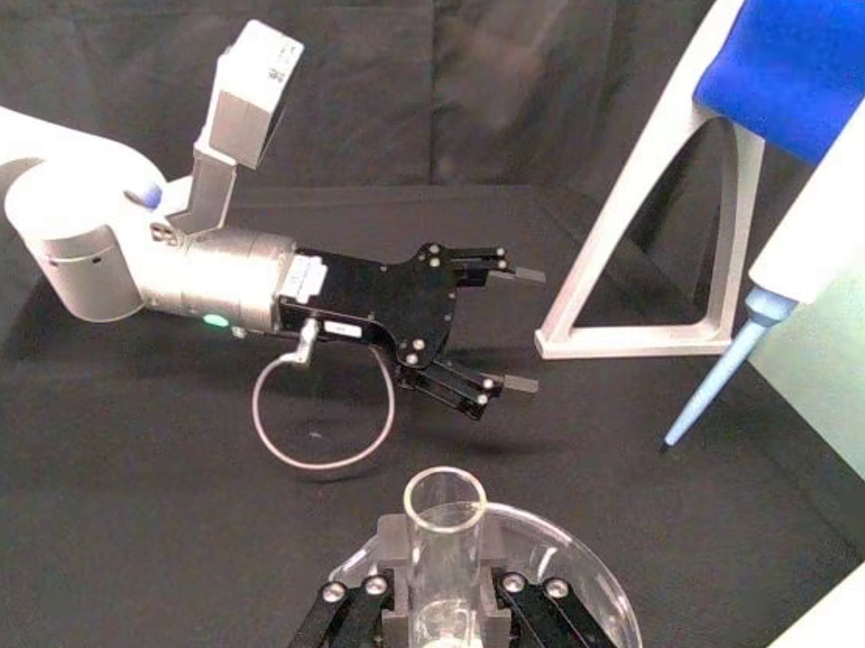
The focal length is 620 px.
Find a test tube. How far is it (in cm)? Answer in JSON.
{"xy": [443, 497], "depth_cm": 14.7}
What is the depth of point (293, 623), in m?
0.31
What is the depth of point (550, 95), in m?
0.71
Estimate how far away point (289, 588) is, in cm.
32.5
